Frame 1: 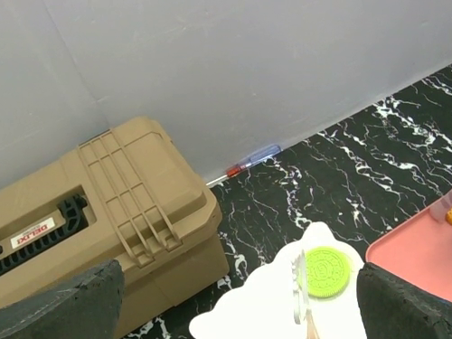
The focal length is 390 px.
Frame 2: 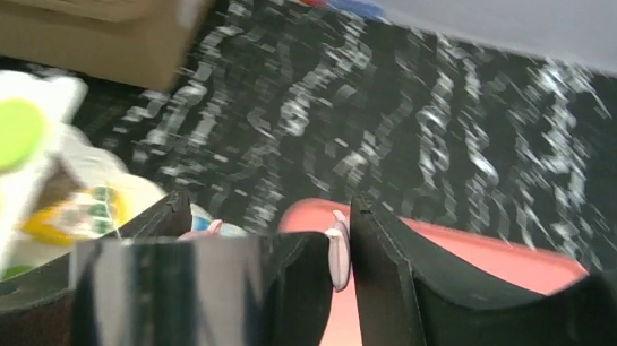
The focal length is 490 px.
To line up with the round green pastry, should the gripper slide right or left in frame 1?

right

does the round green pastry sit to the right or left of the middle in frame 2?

left

